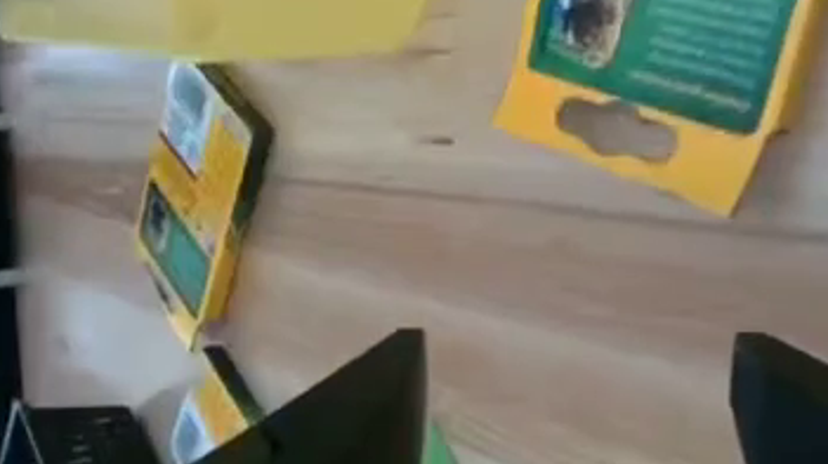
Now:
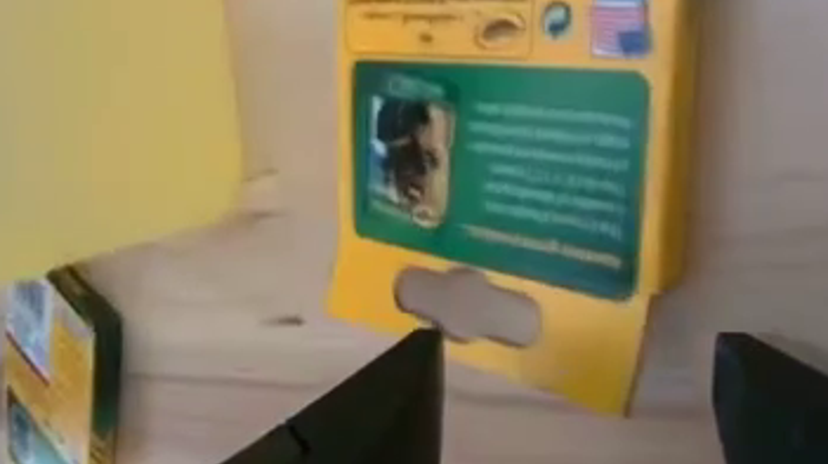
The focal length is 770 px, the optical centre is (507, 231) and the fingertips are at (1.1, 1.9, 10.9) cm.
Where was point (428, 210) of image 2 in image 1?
[598, 55]
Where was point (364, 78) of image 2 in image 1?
out of view
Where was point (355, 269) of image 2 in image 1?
[522, 95]
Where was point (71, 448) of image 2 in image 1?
[208, 234]
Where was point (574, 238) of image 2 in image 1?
[716, 86]
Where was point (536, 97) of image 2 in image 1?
out of view
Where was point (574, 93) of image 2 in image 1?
out of view
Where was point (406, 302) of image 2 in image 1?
[564, 123]
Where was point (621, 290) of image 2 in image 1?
[747, 127]
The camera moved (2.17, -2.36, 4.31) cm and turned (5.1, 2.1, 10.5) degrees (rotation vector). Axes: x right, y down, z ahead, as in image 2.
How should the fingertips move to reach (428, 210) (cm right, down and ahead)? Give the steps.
Same point in image 1: (598, 55)
Lens distortion: small
Without the rotation = (598, 55) rotated by (-5.1, -2.1, -10.5) degrees = (542, 115)
Shift in x = 542 − 428 = 114 px
Pixels from centre = 542 − 507 = 35 px
Depth = (focal length × move right − pixels from centre × move ahead) / shift = (770 × 2.17 − 35 × 4.31) / 114 = (1670.9 − 150.85) / 114 = 1520.05 / 114 = 13.3 cm
Right of the camera = (x − centre x) × depth / focal length = (428 − 507) × 13.3 / 770 = -1.4 cm
Down from the camera = (y − centre y) × depth / focal length = (210 − 231) × 13.3 / 770 = -0.4 cm
Offset = (right, down, depth) − fingertips = (-1.4, -0.4, 13.3) − (1.1, 1.9, 10.9) = (-2.5, -2.3, 2.4) cm
Between the fingers? no
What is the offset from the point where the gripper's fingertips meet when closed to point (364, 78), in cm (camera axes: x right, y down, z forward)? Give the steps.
Same point in image 1: out of view, so can't triangulate
Depth ≈ 13.9 cm
Right of the camera = (x − centre x) × depth / focal length = (364 − 507) × 13.9 / 770 = -2.6 cm
Down from the camera = (y − centre y) × depth / focal length = (78 − 231) × 13.9 / 770 = -2.8 cm
Offset = (right, down, depth) − fingertips = (-2.6, -2.8, 13.9) − (1.1, 1.9, 10.9) = (-3.7, -4.7, 3.0) cm
Between the fingers? no
